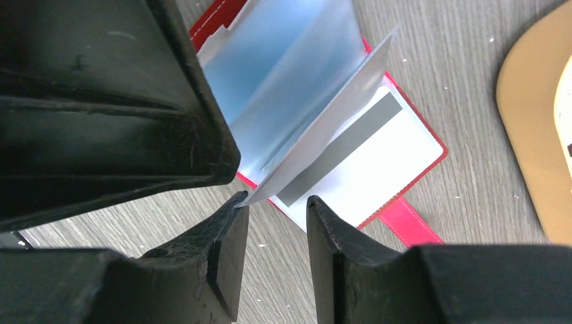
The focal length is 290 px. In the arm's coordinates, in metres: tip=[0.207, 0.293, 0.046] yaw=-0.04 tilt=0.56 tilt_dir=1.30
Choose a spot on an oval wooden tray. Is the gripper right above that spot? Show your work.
Oval wooden tray: pixel (533, 121)
Going straight down, the gripper lands at: (269, 178)
Gap right in the picture ≈ 0.139 m
Gap up in the picture ≈ 0.038 m
Picture right, in the arm's axes = (cos(yaw), sin(yaw)) = (cos(-0.04), sin(-0.04)) = (0.999, -0.040)
Picture up, in the arm's axes = (-sin(yaw), cos(yaw)) = (0.040, 0.999)
Move = gap right × picture right + gap up × picture up = 0.139 × (0.999, -0.040) + 0.038 × (0.040, 0.999) = (0.140, 0.032) m
Target = tip + move = (0.207, 0.293) + (0.140, 0.032) = (0.347, 0.325) m
Distance to move = √(0.140² + 0.032²) = 0.144 m
Lined up (within 0.02 m)? 0.144 ≥ 0.02, so no
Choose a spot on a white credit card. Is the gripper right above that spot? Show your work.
White credit card: pixel (391, 149)
Going straight down, the gripper lands at: (269, 178)
Gap right in the picture ≈ 0.078 m
Gap up in the picture ≈ 0.015 m
Picture right, in the arm's axes = (cos(yaw), sin(yaw)) = (cos(-0.04), sin(-0.04)) = (0.999, -0.040)
Picture up, in the arm's axes = (-sin(yaw), cos(yaw)) = (0.040, 0.999)
Move = gap right × picture right + gap up × picture up = 0.078 × (0.999, -0.040) + 0.015 × (0.040, 0.999) = (0.079, 0.012) m
Target = tip + move = (0.207, 0.293) + (0.079, 0.012) = (0.286, 0.305) m
Distance to move = √(0.079² + 0.012²) = 0.080 m
Lined up (within 0.02 m)? 0.080 ≥ 0.02, so no
